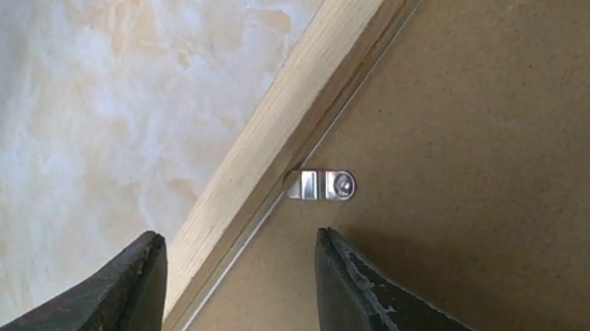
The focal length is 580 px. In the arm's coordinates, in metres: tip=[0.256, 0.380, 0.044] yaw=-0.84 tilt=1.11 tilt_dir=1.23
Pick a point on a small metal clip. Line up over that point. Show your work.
Small metal clip: at (313, 185)
Going straight down, the gripper lands at: (285, 239)
Gap right in the image ≈ 0.011 m
Gap up in the image ≈ 0.015 m
Image right, in the arm's axes = (cos(yaw), sin(yaw)) = (cos(-0.84), sin(-0.84)) = (0.667, -0.745)
Image up, in the arm's axes = (-sin(yaw), cos(yaw)) = (0.745, 0.667)
Move = gap right × image right + gap up × image up = 0.011 × (0.667, -0.745) + 0.015 × (0.745, 0.667) = (0.019, 0.002) m
Target = tip + move = (0.256, 0.380) + (0.019, 0.002) = (0.275, 0.382) m
Distance to move = √(0.019² + 0.002²) = 0.019 m
Lined up to begin with (within 0.02 m)? 0.019 < 0.02, so yes
